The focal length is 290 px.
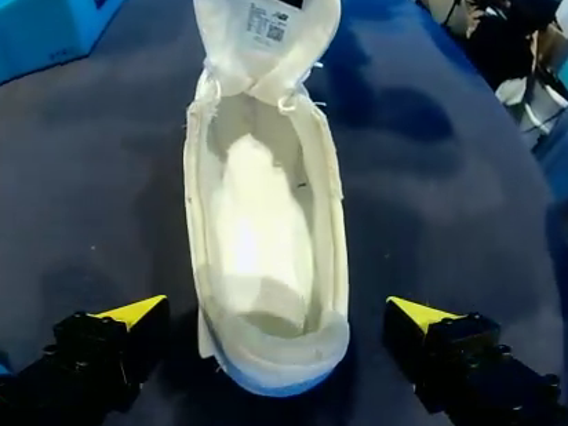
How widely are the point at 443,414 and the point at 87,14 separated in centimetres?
62.3

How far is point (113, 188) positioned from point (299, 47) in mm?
196

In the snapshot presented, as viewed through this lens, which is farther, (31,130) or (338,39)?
(338,39)

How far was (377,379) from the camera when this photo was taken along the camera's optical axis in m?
0.183

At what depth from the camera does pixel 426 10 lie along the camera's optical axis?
4.934ft

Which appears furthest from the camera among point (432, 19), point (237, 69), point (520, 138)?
point (432, 19)

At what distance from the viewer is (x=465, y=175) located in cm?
27.4

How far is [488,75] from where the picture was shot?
116.6 centimetres

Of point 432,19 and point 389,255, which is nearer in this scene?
point 389,255

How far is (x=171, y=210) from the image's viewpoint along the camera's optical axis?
0.741ft

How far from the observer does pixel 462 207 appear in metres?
0.256

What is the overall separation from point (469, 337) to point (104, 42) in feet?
1.691

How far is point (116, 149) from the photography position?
0.806 ft

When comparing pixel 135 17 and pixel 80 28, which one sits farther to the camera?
pixel 135 17

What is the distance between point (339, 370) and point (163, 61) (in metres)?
0.379

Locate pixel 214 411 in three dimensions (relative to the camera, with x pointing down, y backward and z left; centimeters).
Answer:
(13.8, -16.4, 4.7)

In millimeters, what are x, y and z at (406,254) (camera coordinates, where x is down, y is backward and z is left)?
(36, -229, -102)

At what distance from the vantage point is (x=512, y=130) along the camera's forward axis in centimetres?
32.8

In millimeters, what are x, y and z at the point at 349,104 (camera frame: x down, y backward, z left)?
(-119, -300, -73)

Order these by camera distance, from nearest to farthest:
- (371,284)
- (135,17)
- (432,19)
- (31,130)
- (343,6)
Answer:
(371,284) < (31,130) < (135,17) < (343,6) < (432,19)

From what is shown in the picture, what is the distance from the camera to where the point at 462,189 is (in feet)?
0.869

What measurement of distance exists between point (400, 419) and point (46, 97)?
20.59 inches
